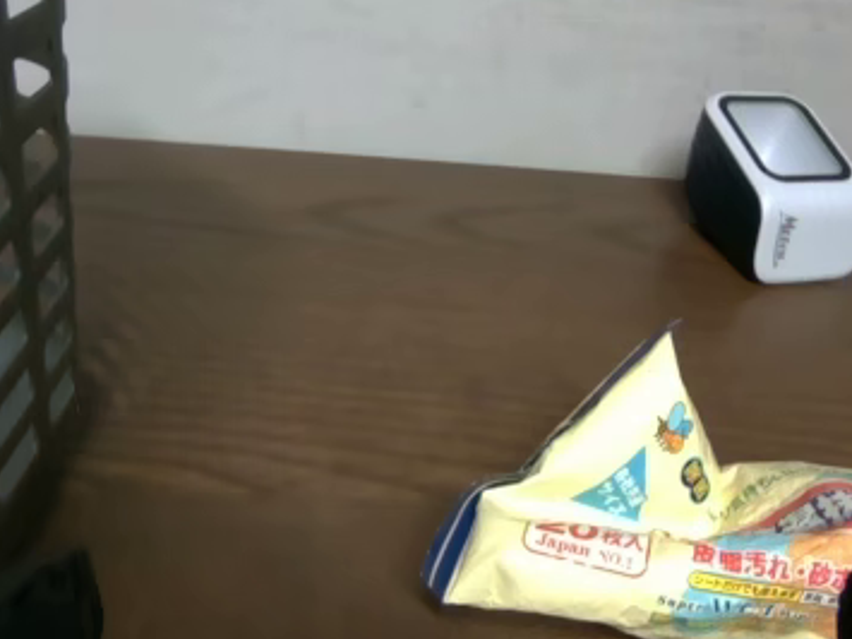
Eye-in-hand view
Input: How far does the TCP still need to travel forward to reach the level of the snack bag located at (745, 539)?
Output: Roughly 12.1 centimetres ahead of the tips.
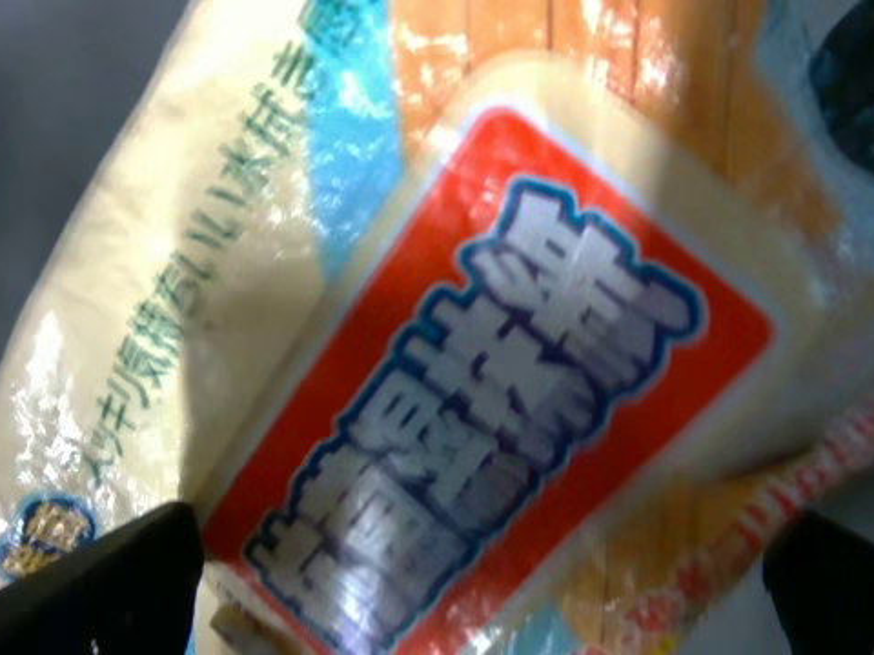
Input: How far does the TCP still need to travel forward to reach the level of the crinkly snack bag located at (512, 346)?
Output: Roughly 0.8 centimetres ahead of the tips.
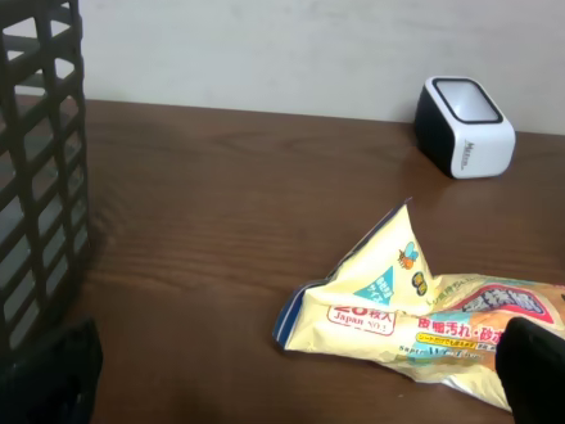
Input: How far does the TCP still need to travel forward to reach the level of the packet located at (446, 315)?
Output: Roughly 12.1 centimetres ahead of the tips.
